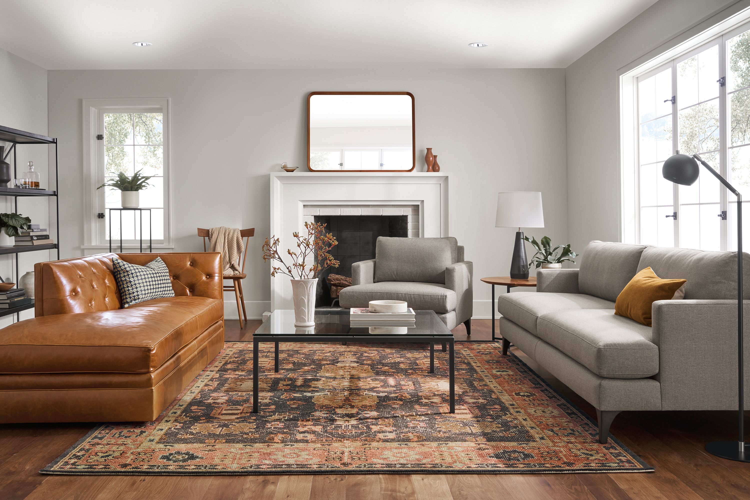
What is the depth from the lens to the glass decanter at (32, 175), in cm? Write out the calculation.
Edges: (31, 160), (31, 188)
Physical span across the line of sight ~ 22.7 cm
Span in the image = 188 - 160 = 28 px
Focal length ~ 540 px
Distance = focal length * physical span / span in the image = 540 * 22.7 / 28 = 437.8 cm
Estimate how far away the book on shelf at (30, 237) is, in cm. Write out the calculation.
Edges: (14, 239), (49, 235)
Physical span across the line of sight ~ 28.8 cm
Span in the image = sqrt((49 - 14)**2 + (239 - 235)**2) = 35 px
Distance = focal length * physical span / span in the image = 540 * 28.8 / 35 = 444.3 cm
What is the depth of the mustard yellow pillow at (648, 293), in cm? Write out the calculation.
Edges: (630, 279), (682, 298)
Physical span across the line of sight ~ 27.0 cm
Span in the image = sqrt((682 - 630)**2 + (298 - 279)**2) = 55 px
Distance = focal length * physical span / span in the image = 540 * 27.0 / 55 = 265.1 cm
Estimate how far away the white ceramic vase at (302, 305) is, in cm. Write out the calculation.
Edges: (304, 279), (306, 326)
Physical span across the line of sight ~ 25.4 cm
Span in the image = sqrt((306 - 304)**2 + (326 - 279)**2) = 47 px
Distance = focal length * physical span / span in the image = 540 * 25.4 / 47 = 291.8 cm
